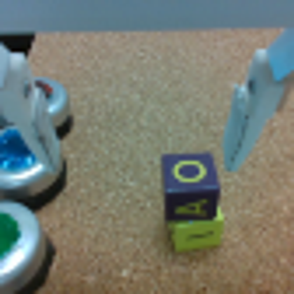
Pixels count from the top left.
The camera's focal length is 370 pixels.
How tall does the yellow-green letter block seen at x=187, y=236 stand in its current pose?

1.3in

